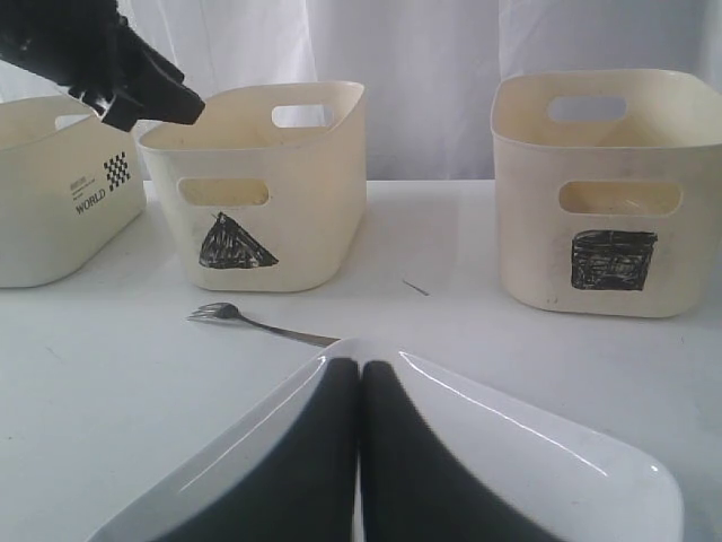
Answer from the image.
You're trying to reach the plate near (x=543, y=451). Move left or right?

Right.

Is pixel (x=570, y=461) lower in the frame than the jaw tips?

Yes.

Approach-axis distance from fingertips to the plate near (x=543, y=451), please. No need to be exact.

Approx. 166 mm.

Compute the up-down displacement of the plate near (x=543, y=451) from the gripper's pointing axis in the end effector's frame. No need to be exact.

Down by 156 mm.

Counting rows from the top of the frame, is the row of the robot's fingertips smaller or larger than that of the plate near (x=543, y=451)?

Smaller.

